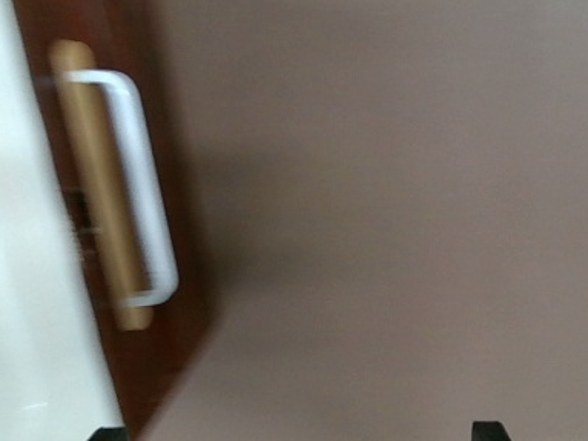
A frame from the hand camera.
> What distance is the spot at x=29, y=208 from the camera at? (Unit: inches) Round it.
14
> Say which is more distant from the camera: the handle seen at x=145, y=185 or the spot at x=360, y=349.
spot at x=360, y=349
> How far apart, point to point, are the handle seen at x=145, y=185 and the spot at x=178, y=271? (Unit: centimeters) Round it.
13
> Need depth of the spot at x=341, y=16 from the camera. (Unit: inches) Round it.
20
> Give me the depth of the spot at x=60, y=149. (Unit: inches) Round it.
15
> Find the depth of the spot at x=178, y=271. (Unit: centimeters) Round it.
52
